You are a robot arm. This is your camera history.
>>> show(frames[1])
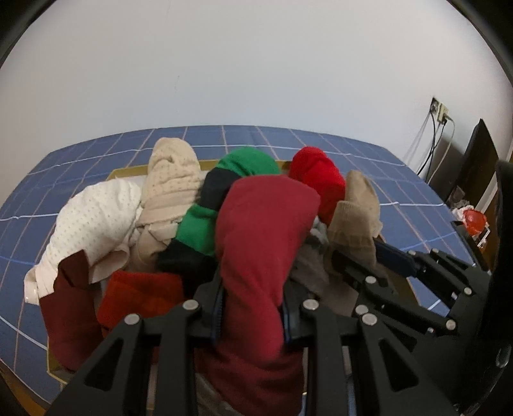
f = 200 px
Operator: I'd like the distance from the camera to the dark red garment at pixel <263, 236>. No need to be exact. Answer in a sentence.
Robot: The camera is 3 inches from the dark red garment at pixel <263, 236>.
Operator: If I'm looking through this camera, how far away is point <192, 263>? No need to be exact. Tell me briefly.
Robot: Maybe 5 inches.
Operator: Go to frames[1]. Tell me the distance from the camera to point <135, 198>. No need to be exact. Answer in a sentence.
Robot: It's 6 inches away.
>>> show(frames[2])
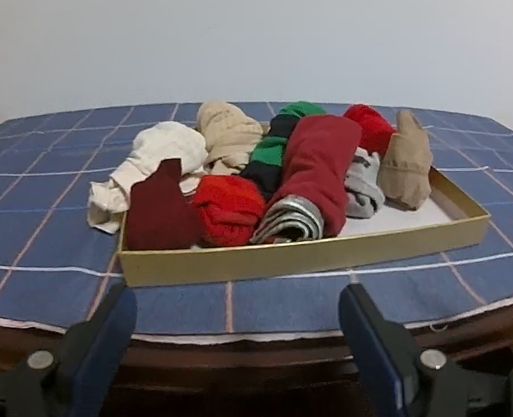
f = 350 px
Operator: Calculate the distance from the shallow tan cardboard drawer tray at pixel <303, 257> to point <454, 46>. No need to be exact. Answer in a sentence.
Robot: They're about 27 inches apart.
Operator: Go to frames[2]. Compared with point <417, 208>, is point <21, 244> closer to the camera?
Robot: yes
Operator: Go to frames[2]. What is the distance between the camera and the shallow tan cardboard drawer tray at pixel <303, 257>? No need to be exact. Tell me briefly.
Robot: Around 9 inches.
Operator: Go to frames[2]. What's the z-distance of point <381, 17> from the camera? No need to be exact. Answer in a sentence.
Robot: It's roughly 24 inches from the lens.
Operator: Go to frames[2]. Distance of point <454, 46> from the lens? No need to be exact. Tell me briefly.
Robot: 25 inches from the camera.
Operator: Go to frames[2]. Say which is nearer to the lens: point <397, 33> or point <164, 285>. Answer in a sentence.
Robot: Point <164, 285> is nearer the lens.
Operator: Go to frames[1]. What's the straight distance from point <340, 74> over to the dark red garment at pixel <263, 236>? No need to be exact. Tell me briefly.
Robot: Roughly 22 inches.
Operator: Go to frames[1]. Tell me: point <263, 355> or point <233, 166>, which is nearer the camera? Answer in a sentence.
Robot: The nearer one is point <263, 355>.
